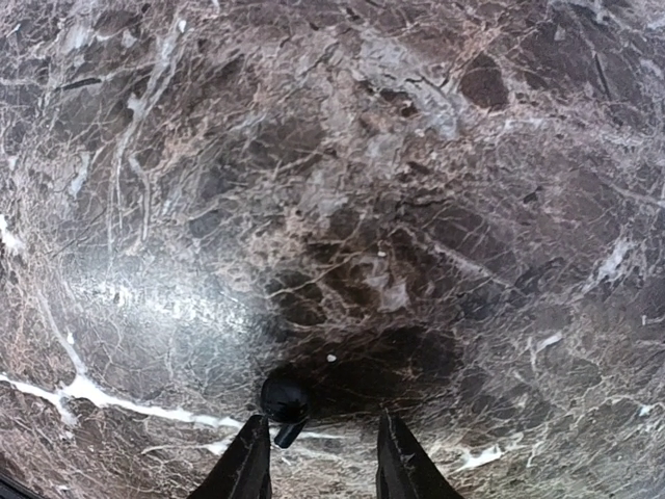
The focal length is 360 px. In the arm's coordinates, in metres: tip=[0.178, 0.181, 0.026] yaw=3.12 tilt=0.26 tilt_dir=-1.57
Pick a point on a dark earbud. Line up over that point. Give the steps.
Dark earbud: at (285, 397)
Spot straight below the gripper: (324, 398)
Gap right in the picture ≈ -0.012 m
Gap up in the picture ≈ 0.006 m
Picture right, in the arm's axes = (cos(yaw), sin(yaw)) = (cos(3.12), sin(3.12)) = (-1.000, 0.022)
Picture up, in the arm's axes = (-sin(yaw), cos(yaw)) = (-0.022, -1.000)
Move = gap right · picture right + gap up · picture up = -0.012 · (-1.000, 0.022) + 0.006 · (-0.022, -1.000) = (0.012, -0.006) m
Target = tip + move = (0.178, 0.181) + (0.012, -0.006) = (0.190, 0.175) m
Length of the move = √(0.012² + (-0.006)²) = 0.013 m
Lined up before the move (within 0.02 m)? 0.013 < 0.02, so yes
